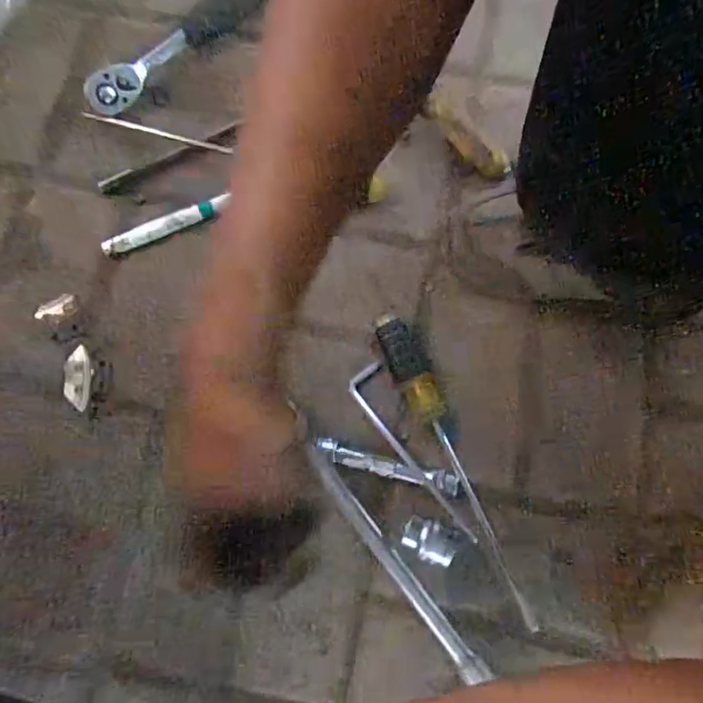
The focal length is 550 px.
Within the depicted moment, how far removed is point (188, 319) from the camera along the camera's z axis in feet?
1.753

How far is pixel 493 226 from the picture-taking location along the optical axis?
0.478m

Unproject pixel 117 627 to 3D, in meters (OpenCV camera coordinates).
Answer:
(-0.200, 0.236, 0.467)

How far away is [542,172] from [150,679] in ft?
1.684

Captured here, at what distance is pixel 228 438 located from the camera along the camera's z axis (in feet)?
1.685

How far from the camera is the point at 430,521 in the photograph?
17.97 inches

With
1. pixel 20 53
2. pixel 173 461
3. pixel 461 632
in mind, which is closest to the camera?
pixel 461 632

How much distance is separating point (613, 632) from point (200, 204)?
529 millimetres

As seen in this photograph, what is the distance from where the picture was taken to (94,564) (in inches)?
18.99

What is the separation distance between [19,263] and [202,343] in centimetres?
20.6

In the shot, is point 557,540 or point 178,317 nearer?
point 557,540

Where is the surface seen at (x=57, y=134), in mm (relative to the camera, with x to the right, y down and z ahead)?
(-308, -227, 573)

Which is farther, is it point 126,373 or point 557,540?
point 126,373

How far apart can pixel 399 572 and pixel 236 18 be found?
58.5 centimetres

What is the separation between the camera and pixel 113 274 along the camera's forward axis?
21.49 inches

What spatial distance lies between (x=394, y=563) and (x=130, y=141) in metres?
0.495

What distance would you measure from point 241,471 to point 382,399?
14.8 centimetres

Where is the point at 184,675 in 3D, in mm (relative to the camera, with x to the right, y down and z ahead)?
(-139, 271, 456)

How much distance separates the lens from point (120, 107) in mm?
578

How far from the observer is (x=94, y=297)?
0.539 metres

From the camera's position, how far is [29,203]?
0.558m

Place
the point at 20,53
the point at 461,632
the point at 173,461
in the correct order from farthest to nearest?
the point at 20,53 → the point at 173,461 → the point at 461,632

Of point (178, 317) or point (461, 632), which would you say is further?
point (178, 317)
